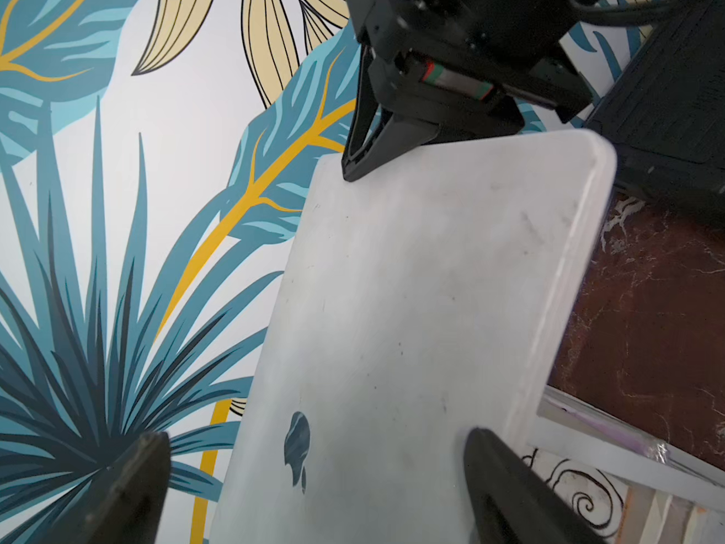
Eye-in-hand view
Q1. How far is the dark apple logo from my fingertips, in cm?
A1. 10.9

